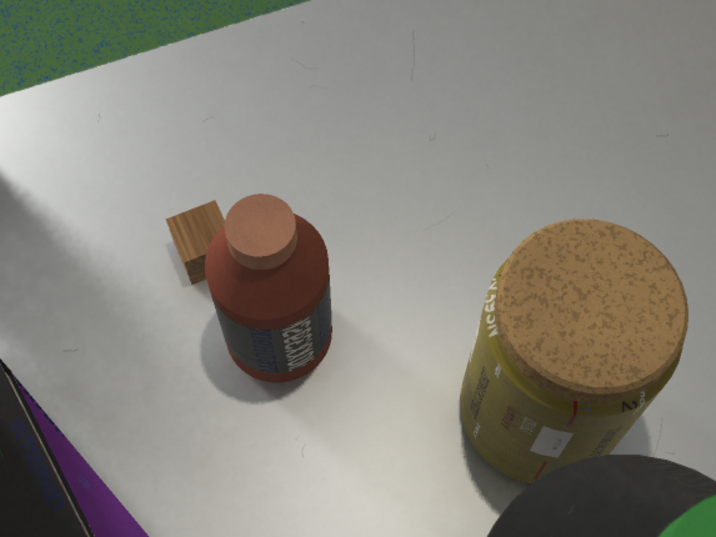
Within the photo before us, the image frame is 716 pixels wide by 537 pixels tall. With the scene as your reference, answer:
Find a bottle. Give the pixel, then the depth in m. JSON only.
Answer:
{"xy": [270, 289], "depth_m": 0.448}

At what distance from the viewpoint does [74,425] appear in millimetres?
522

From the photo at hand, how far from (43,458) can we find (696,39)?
1.464 ft

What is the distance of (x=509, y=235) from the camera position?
569 mm

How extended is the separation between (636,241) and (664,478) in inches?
7.02

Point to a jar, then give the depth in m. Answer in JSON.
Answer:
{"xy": [571, 346], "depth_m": 0.395}

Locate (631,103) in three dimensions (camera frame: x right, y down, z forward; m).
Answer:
(0.163, -0.098, 0.607)

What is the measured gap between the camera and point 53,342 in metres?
0.54

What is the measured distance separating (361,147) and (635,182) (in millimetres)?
158

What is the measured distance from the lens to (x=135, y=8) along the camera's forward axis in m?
1.65

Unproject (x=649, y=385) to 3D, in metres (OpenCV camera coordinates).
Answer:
(0.112, 0.045, 0.397)

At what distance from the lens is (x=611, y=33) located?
24.78 inches

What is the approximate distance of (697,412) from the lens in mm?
525

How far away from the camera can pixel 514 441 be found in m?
0.46

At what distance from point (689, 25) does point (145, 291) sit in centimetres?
36.7

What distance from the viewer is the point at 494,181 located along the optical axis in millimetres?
583

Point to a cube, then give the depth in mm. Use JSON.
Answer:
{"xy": [195, 236], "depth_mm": 537}
